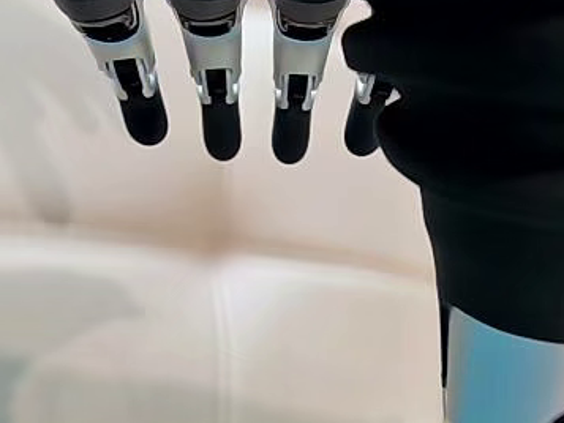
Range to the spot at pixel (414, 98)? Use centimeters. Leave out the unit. 6.3
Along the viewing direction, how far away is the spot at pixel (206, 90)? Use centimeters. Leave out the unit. 17.3
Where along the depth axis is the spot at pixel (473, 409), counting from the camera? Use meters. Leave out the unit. 0.074
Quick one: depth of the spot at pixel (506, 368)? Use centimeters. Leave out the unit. 6.8
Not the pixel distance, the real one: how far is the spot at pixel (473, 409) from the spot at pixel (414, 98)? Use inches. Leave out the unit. 1.9
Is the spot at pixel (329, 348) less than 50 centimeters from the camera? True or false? True.
